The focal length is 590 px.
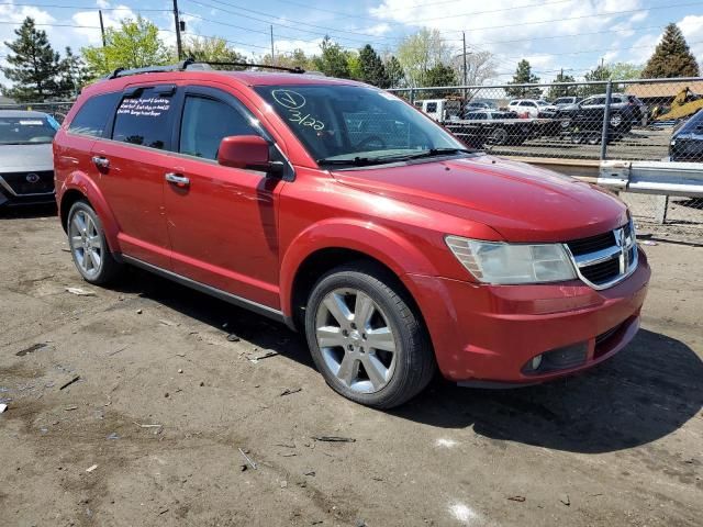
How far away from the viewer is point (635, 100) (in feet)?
50.5

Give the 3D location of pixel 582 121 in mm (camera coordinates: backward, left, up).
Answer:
(-12906, -5101, 3138)

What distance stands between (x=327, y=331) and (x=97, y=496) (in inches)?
54.9

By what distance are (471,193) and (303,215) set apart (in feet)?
3.04

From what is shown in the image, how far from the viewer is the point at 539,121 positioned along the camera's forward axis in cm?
1423

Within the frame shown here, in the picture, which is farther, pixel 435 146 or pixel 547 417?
pixel 435 146

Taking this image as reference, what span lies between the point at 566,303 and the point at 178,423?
6.79 feet

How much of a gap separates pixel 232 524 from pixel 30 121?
9.76 meters

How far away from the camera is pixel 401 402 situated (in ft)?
10.2

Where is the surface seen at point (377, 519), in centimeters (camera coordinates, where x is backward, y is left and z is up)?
(-239, -11, -105)

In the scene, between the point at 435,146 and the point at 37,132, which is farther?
the point at 37,132

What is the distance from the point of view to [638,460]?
2.77 meters

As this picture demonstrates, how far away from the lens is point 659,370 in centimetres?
368

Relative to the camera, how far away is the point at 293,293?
3.47 meters

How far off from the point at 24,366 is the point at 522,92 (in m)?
12.5

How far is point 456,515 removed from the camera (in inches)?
95.0

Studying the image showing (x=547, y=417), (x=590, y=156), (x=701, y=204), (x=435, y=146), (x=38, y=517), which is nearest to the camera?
(x=38, y=517)

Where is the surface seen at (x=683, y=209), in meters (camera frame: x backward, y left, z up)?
(-8.90, -5.05, 0.83)

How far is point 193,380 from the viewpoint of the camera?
3.60 metres

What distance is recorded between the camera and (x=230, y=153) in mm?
3229

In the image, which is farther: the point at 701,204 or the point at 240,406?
the point at 701,204

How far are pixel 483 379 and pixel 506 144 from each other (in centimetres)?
1244

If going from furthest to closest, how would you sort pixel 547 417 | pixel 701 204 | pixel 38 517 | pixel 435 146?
pixel 701 204 → pixel 435 146 → pixel 547 417 → pixel 38 517
